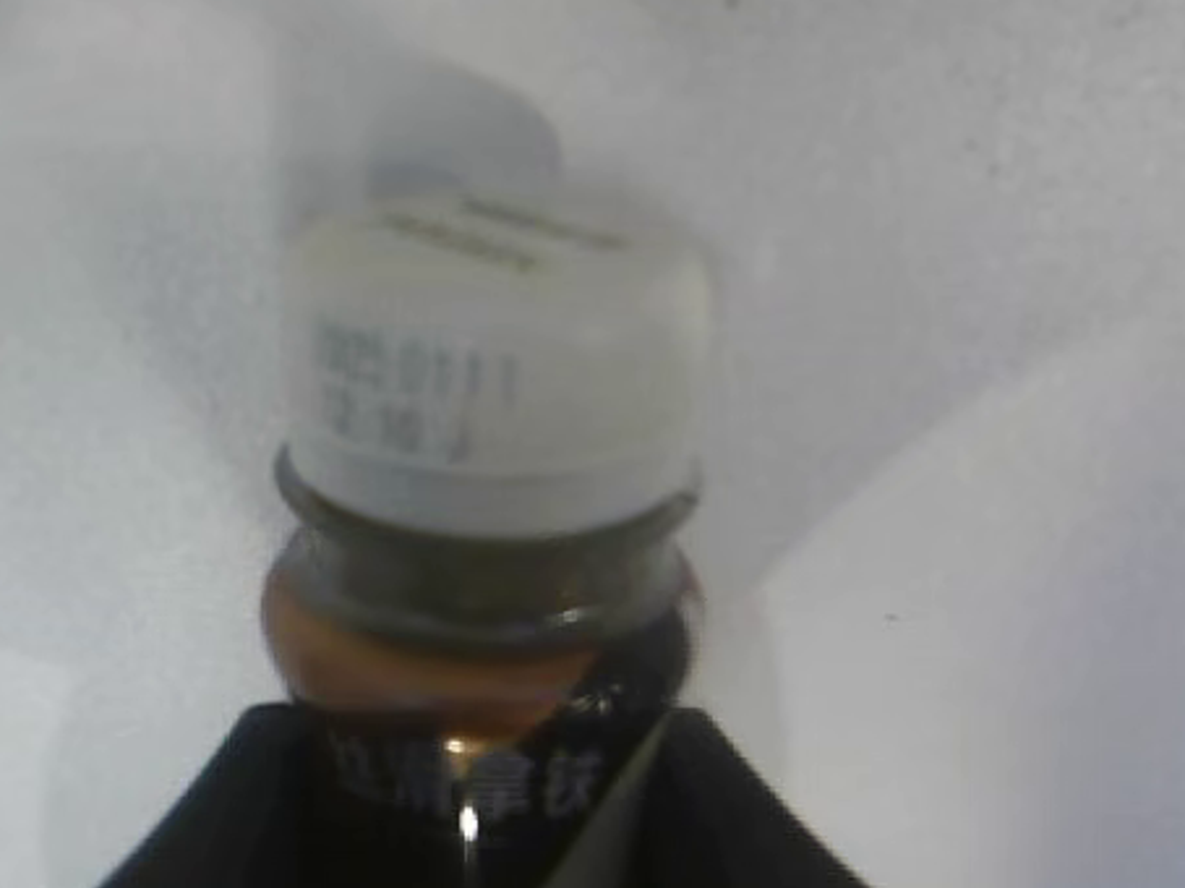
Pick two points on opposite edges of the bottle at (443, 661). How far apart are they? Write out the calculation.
True size ≈ 3.0 cm
Edge pixels: (271, 651), (683, 675)
Apparent size = √((683 − 271)² + (675 − 651)²) = 413 px
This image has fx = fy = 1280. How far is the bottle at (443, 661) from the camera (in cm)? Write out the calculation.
Distance from the camera = focal length × true size ÷ apparent size = 1280 × 3.0 ÷ 413 = 9.3 cm
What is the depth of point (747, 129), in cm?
10.8
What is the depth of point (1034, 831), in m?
0.150
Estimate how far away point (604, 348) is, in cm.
8.2
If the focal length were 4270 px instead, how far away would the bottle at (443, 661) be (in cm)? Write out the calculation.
Distance from the camera = focal length × true size ÷ apparent size = 4270 × 3.0 ÷ 413 = 31.0 cm
